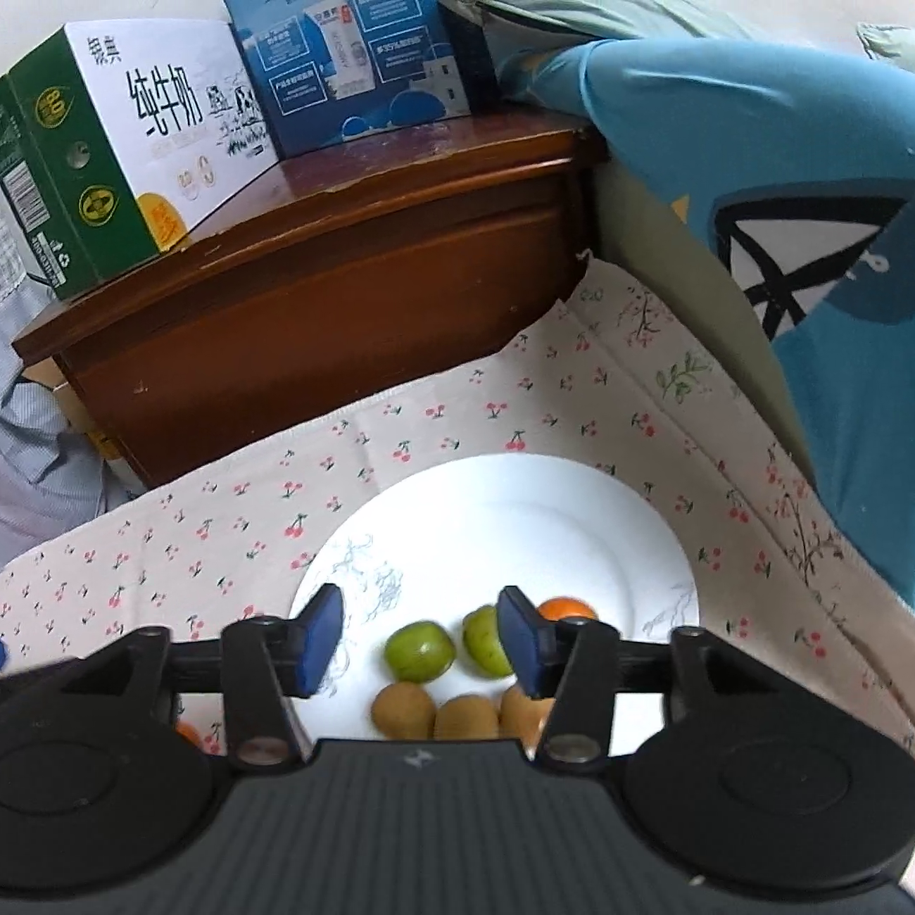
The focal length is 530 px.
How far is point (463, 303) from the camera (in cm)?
38.5
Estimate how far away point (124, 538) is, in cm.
37.6
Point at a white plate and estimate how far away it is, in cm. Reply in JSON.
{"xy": [433, 547], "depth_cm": 29.4}
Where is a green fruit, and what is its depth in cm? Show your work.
Location: (418, 652)
Edge pixels: (391, 669), (448, 635)
Span in pixels = sqrt((448 - 391)**2 + (669 - 635)**2) = 66 px
Real span ~ 3.0 cm
Distance = focal length * real span / span in pixels = 530 * 3.0 / 66 = 24.1 cm
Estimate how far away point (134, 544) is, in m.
0.369
